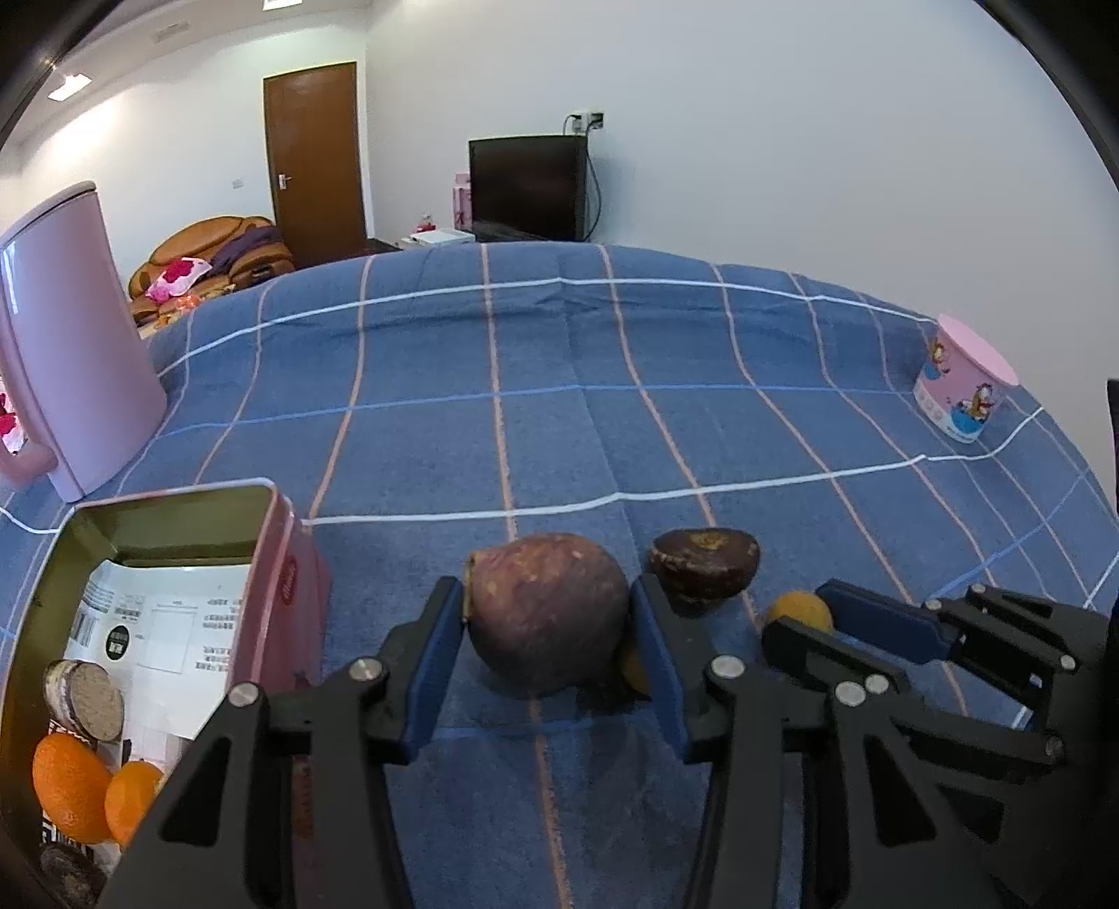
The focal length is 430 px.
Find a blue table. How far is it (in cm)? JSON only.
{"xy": [560, 420], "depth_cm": 22.8}
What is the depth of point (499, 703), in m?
0.12
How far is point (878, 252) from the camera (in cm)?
68.8
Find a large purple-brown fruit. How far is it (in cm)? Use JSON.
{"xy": [550, 623], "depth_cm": 10.2}
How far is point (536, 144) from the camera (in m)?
1.24
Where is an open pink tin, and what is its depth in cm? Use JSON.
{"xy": [280, 595], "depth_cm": 10.9}
